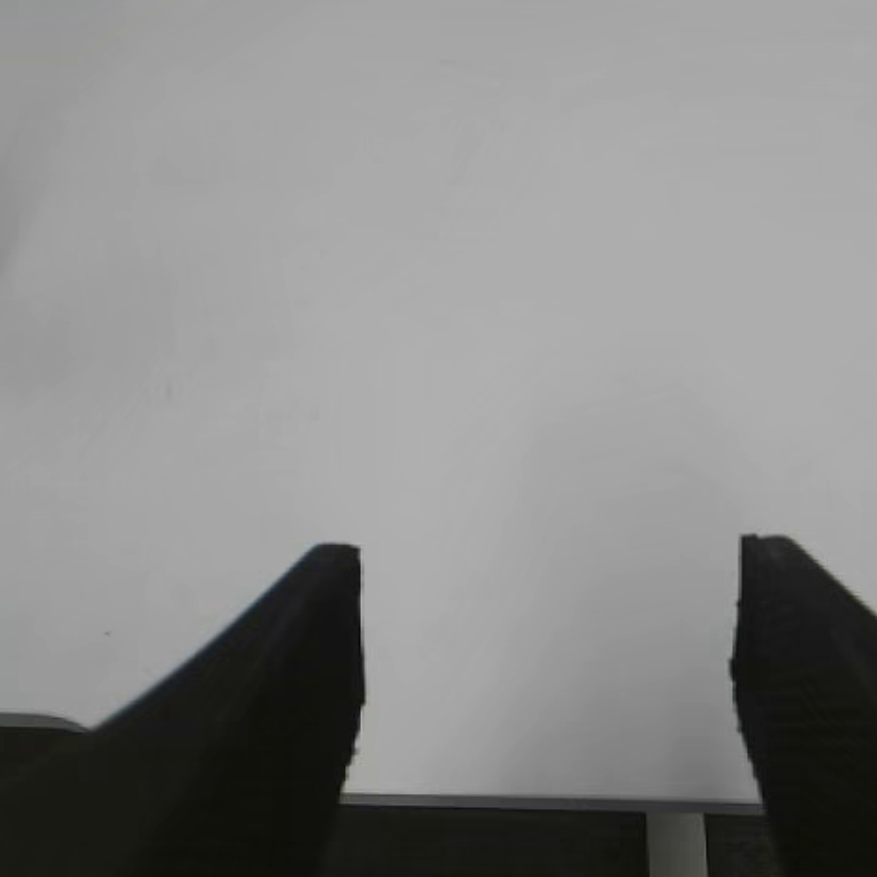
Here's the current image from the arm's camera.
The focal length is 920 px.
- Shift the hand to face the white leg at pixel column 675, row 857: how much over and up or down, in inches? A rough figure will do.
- The gripper is lined up with the white leg at pixel column 675, row 857 once it moves 2 inches right and 10 inches down.
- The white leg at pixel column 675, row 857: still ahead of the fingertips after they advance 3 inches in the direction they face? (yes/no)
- yes
